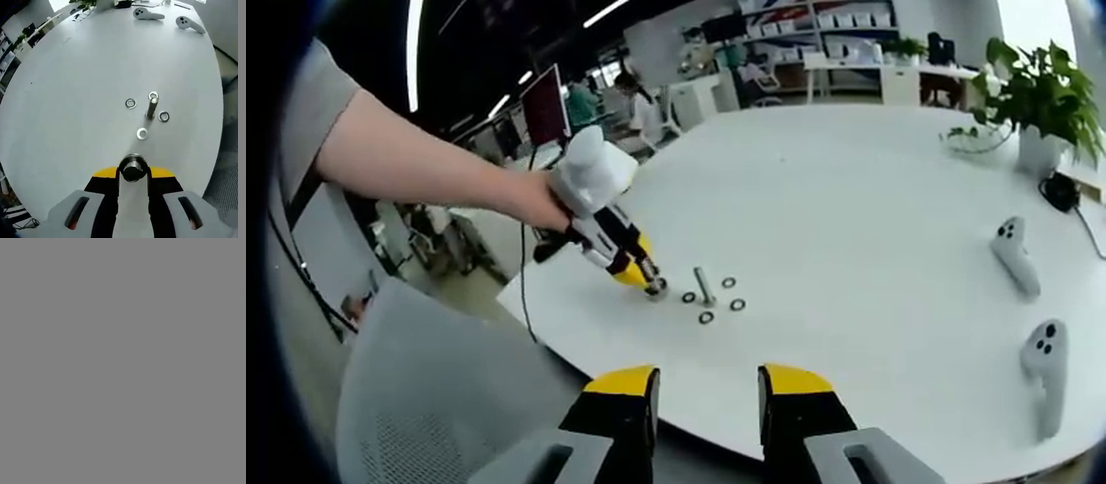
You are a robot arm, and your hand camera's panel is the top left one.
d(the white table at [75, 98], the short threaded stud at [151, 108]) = 16.4 cm
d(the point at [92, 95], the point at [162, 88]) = 13.9 cm
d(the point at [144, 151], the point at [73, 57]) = 32.2 cm
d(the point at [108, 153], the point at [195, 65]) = 28.5 cm
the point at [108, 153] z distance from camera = 16.9 cm
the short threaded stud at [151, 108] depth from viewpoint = 12.8 cm
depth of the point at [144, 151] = 15.9 cm
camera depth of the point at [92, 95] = 20.6 cm
